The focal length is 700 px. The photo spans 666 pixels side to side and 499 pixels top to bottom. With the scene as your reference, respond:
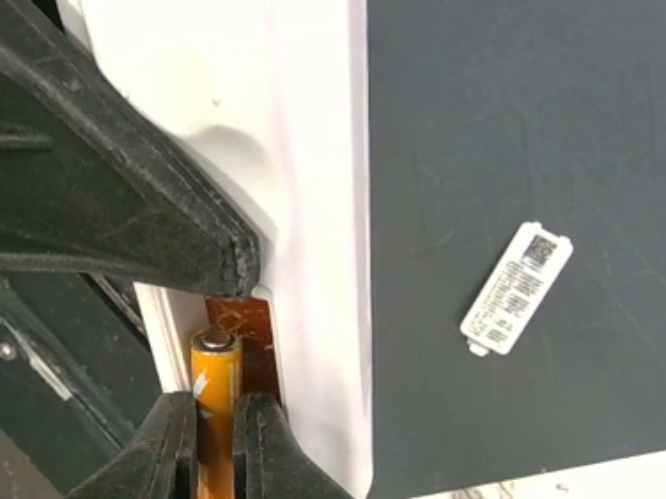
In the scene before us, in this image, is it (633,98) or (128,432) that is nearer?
(633,98)

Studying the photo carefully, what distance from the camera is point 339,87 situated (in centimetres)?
10.0

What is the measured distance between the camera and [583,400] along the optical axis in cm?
32.4

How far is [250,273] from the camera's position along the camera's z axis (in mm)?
110

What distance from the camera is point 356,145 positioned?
0.108 m

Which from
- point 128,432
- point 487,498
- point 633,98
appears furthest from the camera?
point 128,432

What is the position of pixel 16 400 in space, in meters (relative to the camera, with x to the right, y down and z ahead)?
(-0.205, 0.098, 0.425)

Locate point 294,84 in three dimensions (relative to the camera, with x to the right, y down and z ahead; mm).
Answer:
(-5, -23, 98)

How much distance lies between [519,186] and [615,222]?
42 millimetres

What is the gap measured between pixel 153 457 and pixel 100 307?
32.8 cm

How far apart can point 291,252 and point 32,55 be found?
0.049m

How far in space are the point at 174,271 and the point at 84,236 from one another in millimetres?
18

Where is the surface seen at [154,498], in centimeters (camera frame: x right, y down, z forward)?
(-2.2, 3.1, 8.2)

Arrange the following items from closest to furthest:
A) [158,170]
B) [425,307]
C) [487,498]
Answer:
[158,170]
[425,307]
[487,498]

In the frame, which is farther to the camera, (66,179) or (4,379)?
(4,379)

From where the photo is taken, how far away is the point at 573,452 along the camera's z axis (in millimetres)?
330

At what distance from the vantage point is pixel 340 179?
0.107 metres

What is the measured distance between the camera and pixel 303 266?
114 millimetres

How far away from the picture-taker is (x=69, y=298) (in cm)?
40.6

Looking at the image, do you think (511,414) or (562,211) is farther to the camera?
(511,414)

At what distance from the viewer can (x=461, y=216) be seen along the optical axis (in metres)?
0.318

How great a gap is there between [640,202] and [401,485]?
0.171 m

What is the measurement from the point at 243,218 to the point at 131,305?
1.032 ft
